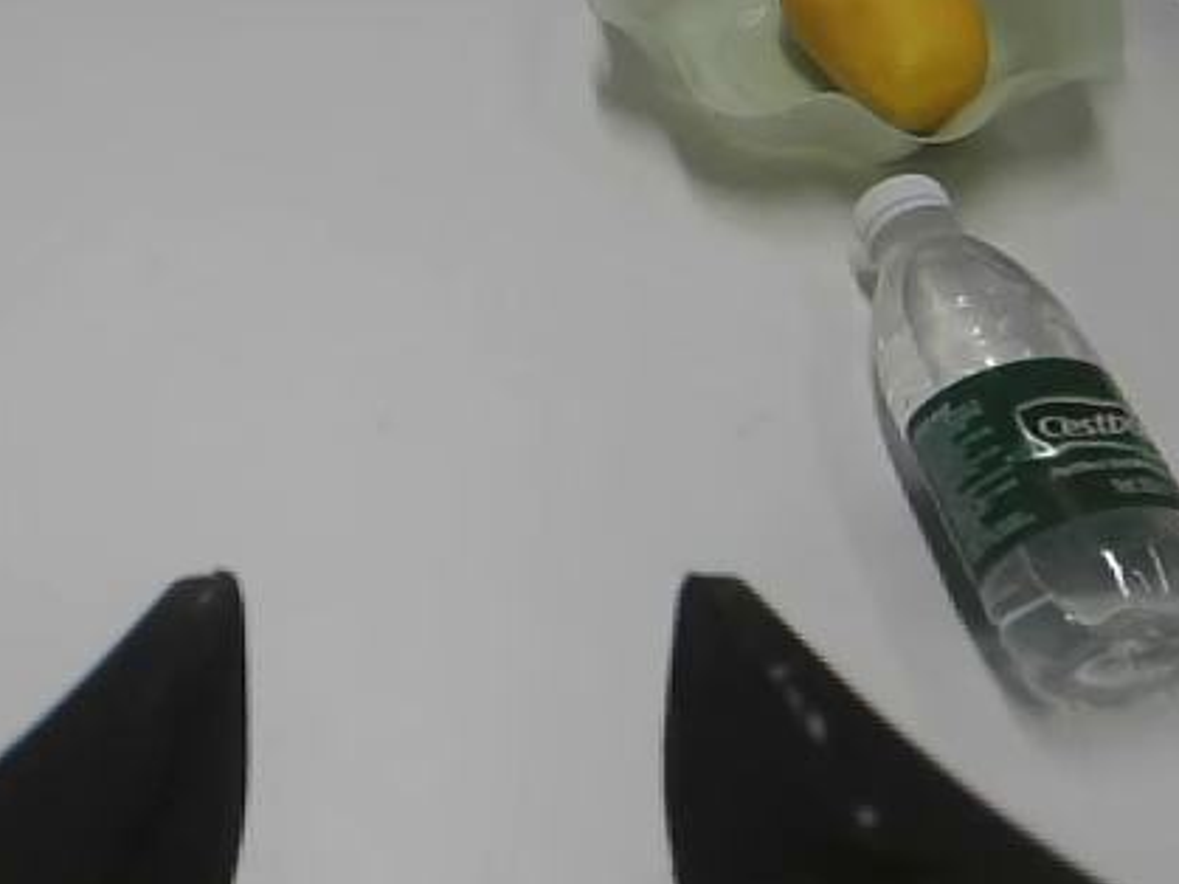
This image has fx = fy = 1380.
width of the bottle less than 0.11 m?
A. No
B. Yes
Answer:
B
Select farther or closer: relative to the camera, which way must the fruit @ (882,9) move to reach the bottle?
A. closer
B. farther
Answer:
A
Tell me whether the fruit @ (882,9) needs to go down or up in the image to reach the bottle.
A. up
B. down
Answer:
B
